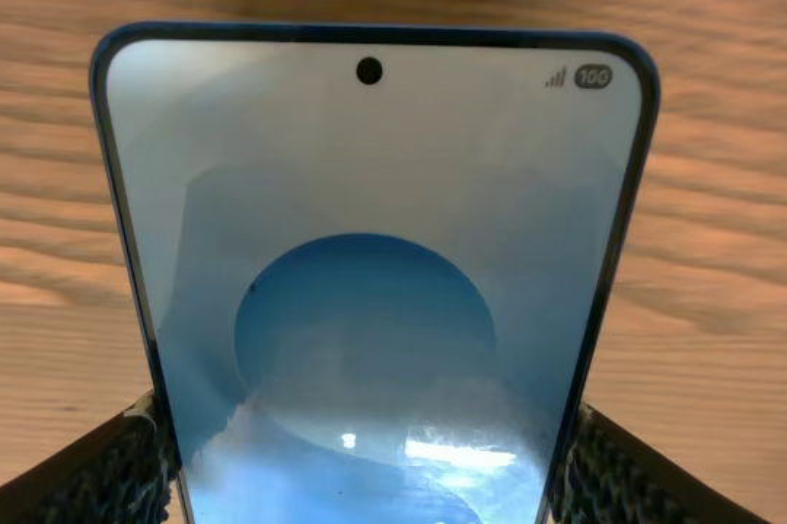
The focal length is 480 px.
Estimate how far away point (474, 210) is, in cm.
7.1
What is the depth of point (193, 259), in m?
0.08
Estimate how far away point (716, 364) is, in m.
0.17
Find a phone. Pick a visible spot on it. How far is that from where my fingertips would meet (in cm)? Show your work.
Where the fingertips would meet: pixel (366, 430), depth ≈ 9.5 cm
Phone: pixel (375, 175), depth ≈ 7.0 cm
Ahead = object depth - fingertip depth = 7.0 - 9.5 = -2.5 cm
Right of the fingertips ≈ 0.2 cm
Down from the fingertips ≈ -4.7 cm
Straight-line distance = √(ahead² + right² + down²) = √((-2.5)² + 0.2² + (-4.7)²) = 5.3 cm
